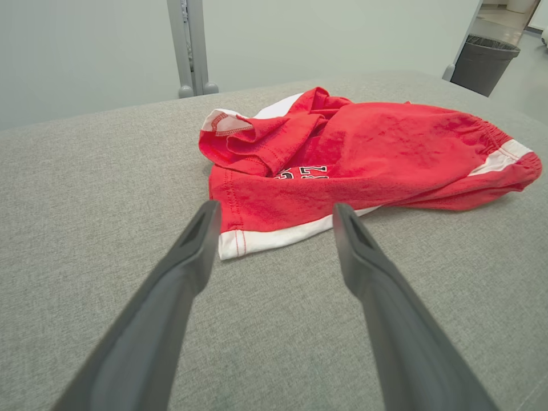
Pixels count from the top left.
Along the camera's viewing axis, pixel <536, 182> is 12.4 inches out.
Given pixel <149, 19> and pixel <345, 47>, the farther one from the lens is pixel <345, 47>.
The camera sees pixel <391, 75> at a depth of 21.3 inches.
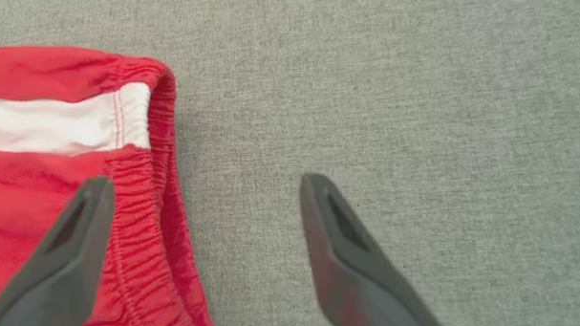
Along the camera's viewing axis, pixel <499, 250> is 7.2 inches out.
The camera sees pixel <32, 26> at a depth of 9.3 inches.
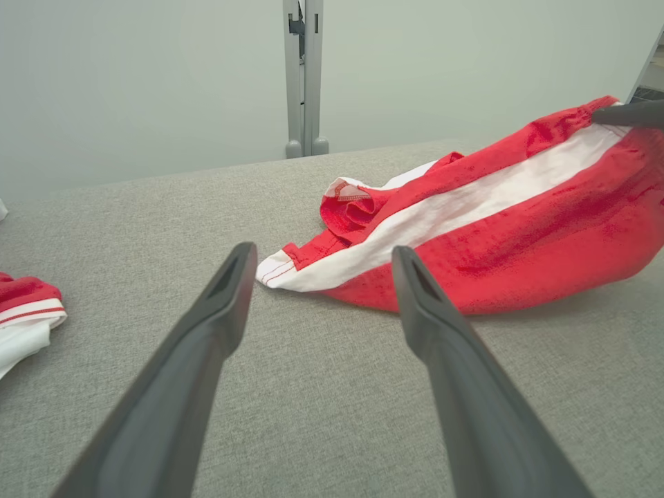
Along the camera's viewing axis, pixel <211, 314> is 3.0 inches out.
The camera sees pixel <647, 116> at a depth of 8.3 inches.
